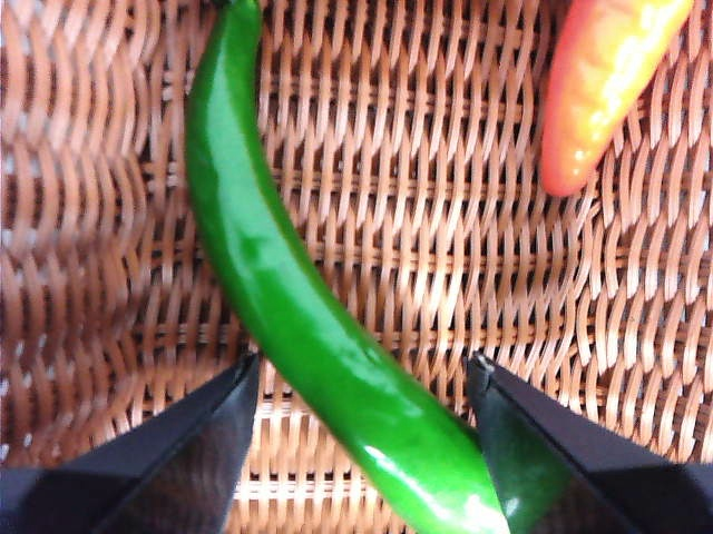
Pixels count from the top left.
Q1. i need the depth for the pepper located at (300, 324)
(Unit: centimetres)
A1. Around 11.7 centimetres.

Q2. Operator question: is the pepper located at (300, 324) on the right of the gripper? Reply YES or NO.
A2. NO

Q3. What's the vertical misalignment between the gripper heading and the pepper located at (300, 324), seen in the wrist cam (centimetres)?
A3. Shift 1.8 centimetres up to line up.

